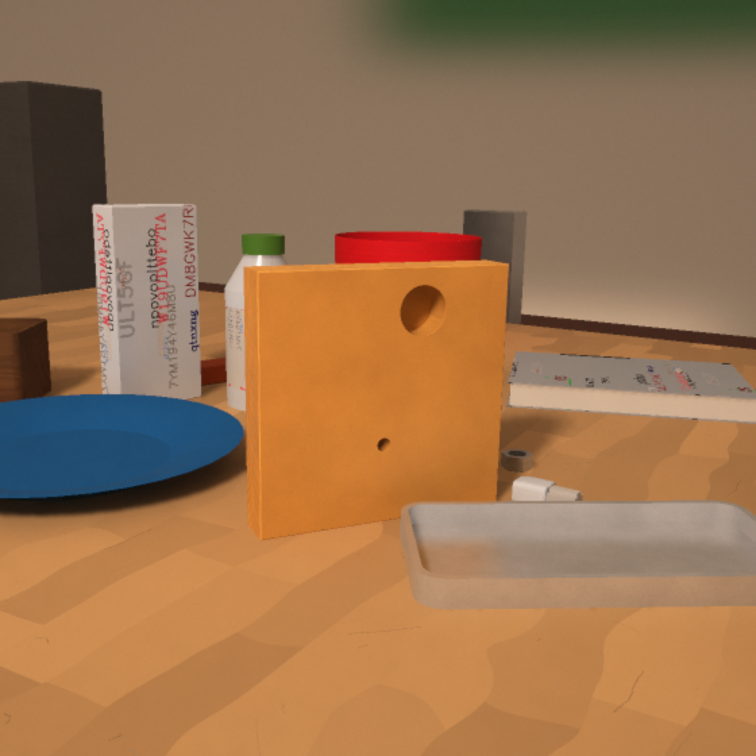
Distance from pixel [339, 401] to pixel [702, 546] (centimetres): 17.9
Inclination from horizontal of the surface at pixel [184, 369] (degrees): 90
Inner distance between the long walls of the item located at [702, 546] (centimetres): 7.5
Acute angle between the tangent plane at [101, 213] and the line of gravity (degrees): 1
